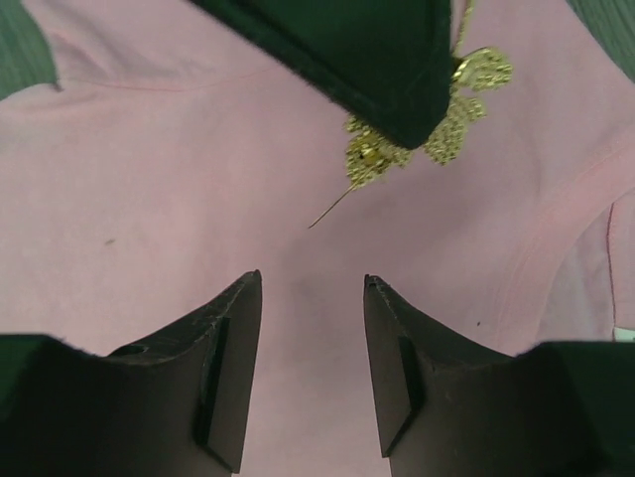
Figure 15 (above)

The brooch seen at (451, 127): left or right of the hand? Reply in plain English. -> Right, as far as I can tell.
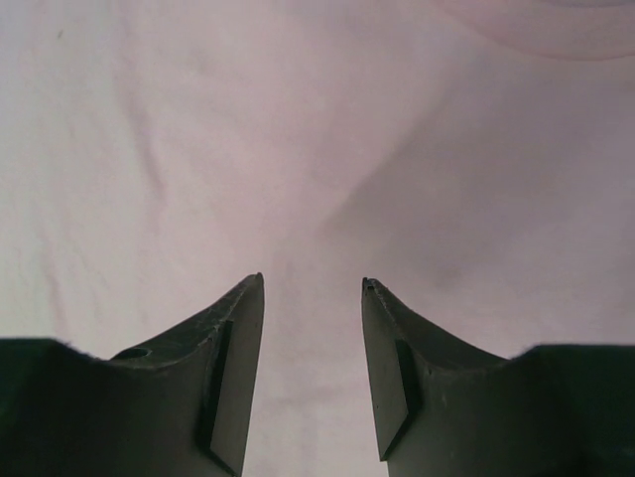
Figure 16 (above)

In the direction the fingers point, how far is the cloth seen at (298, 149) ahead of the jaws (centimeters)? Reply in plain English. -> Still 7.4 centimetres.
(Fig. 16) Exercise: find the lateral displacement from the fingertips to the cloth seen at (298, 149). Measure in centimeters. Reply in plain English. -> 0.7 centimetres left, approximately.
